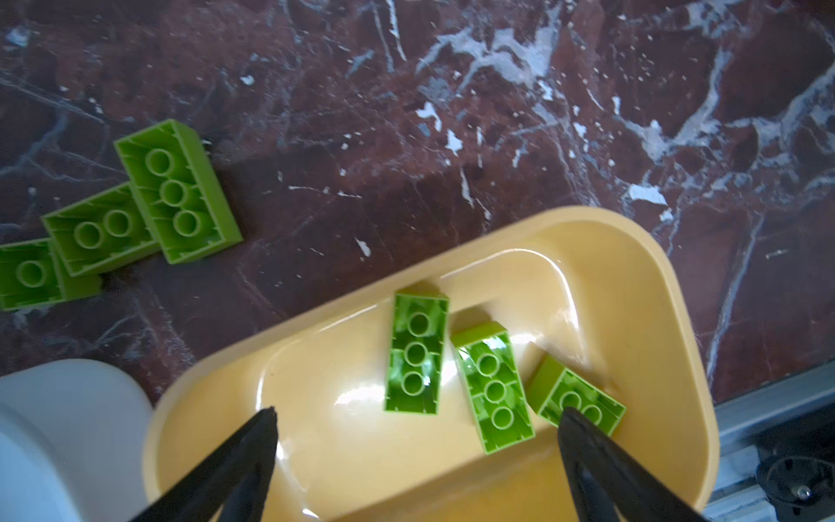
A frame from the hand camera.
Which of the green brick located at (558, 388) or the lime green lego located at (181, 200) does not have the other one to its left, from the camera's view? Return JSON.
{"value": "the lime green lego"}

Tapping the lime green lego located at (181, 200) on its right edge sends it which way, toward the centre or away from the centre of the image? Return JSON.
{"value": "away from the centre"}

